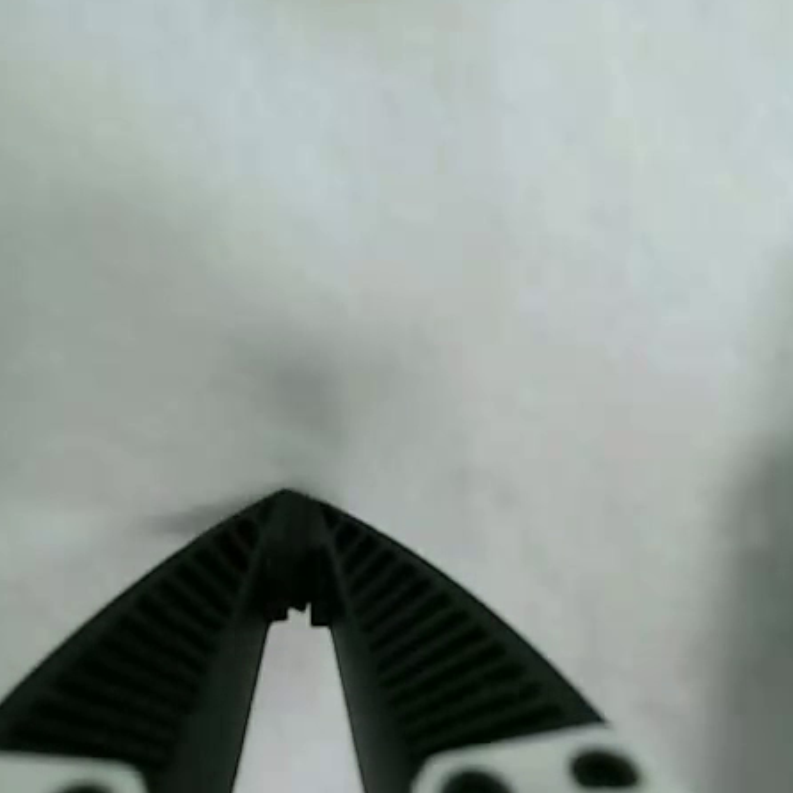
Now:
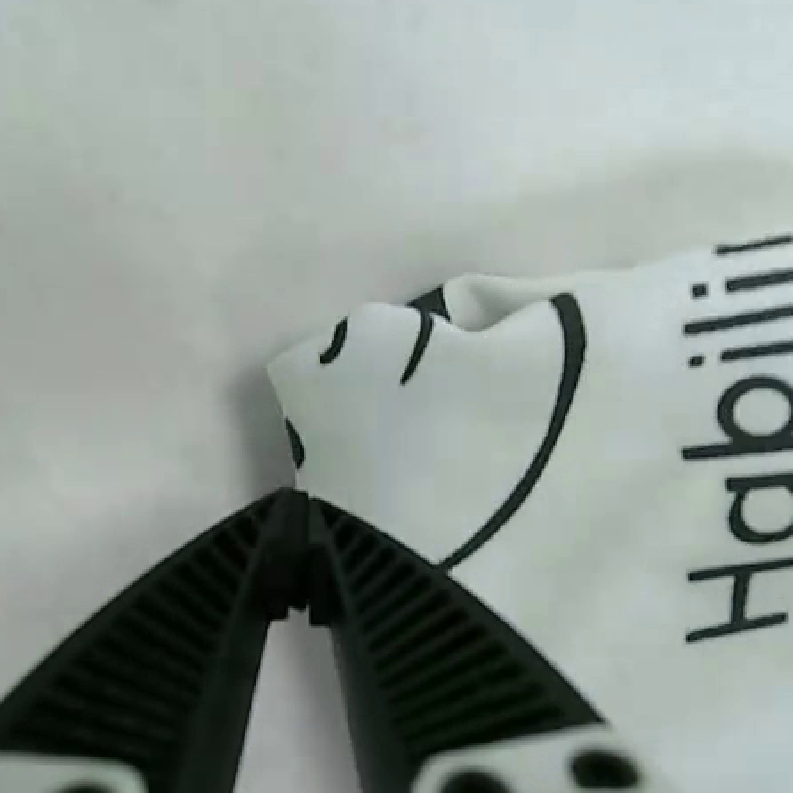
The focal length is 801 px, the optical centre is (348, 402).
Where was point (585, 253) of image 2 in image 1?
out of view
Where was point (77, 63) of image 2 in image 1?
out of view
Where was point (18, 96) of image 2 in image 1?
out of view
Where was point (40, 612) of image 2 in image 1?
hidden
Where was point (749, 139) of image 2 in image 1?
out of view
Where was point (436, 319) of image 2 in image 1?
out of view
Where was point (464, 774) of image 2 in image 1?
on the gripper
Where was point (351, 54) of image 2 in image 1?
out of view
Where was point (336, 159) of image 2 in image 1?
out of view
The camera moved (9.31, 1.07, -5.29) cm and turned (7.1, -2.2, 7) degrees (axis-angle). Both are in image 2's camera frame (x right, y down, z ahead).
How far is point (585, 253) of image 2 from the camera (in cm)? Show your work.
In image 1: out of view, so can't triangulate
Depth ≈ 15.5 cm
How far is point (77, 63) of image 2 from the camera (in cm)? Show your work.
In image 1: out of view, so can't triangulate
Depth ≈ 14.4 cm
